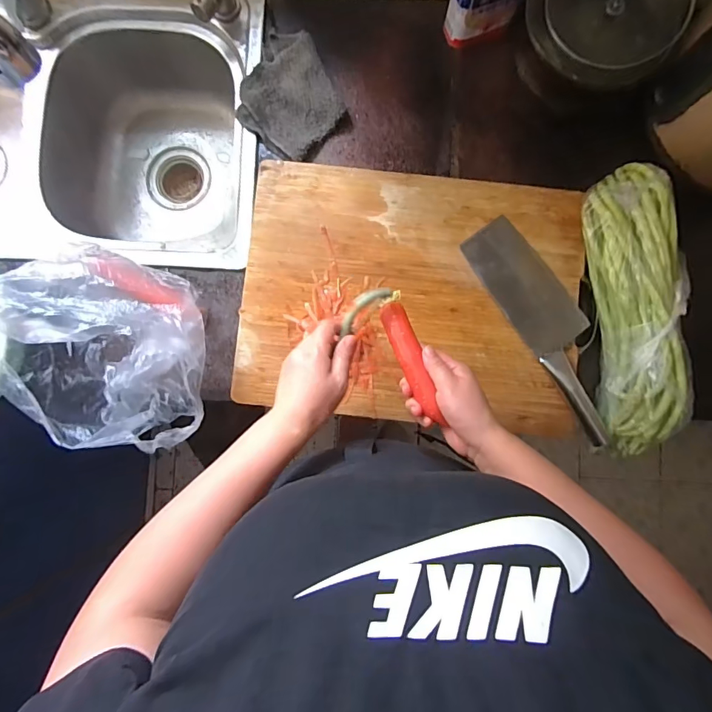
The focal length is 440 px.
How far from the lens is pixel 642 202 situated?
52.8 cm

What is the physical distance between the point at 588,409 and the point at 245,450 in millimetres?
421

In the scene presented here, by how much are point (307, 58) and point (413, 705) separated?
27.47 inches

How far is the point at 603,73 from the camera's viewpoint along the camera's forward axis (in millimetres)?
527

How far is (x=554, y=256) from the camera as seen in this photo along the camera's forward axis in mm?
583

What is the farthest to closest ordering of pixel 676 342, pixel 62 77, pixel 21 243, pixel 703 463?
pixel 703 463
pixel 21 243
pixel 62 77
pixel 676 342

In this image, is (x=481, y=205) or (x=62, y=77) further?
(x=62, y=77)

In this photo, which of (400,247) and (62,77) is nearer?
(400,247)

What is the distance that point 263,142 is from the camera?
0.608 m

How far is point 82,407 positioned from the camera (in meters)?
0.561

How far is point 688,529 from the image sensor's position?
1.327 meters

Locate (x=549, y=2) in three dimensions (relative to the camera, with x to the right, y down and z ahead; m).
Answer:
(0.236, -0.430, 0.532)

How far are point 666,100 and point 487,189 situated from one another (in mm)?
226

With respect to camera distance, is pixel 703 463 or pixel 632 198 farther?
pixel 703 463

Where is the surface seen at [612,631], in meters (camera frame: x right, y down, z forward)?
(0.122, 0.131, 0.208)

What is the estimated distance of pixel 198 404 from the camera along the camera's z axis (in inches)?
20.95

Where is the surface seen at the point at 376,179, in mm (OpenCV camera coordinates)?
(27, -237, 587)

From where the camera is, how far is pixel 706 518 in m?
1.332

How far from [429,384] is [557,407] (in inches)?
8.98

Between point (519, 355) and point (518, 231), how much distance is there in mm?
165

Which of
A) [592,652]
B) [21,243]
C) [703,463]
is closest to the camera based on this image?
[592,652]

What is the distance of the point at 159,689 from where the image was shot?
19.8 centimetres

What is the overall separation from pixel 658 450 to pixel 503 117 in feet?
3.832
